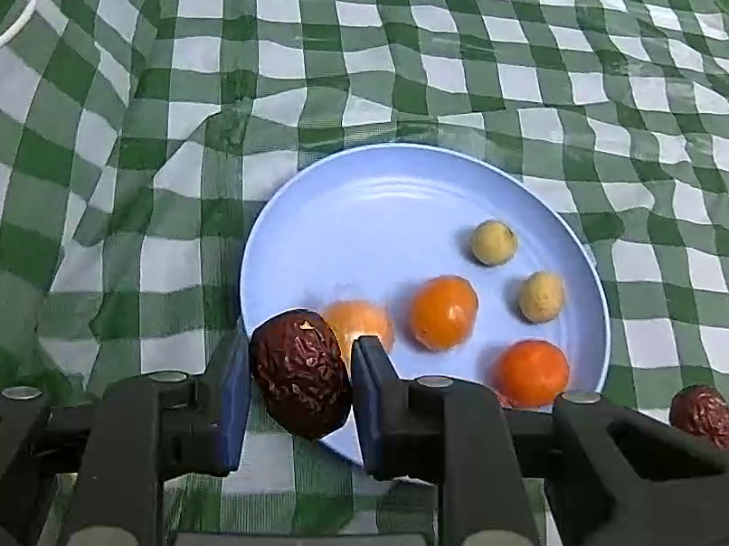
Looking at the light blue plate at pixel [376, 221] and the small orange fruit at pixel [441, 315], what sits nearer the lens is the small orange fruit.
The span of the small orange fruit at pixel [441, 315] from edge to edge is 3.4 centimetres.
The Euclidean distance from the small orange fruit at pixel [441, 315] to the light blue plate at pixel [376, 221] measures 7.5 centimetres.
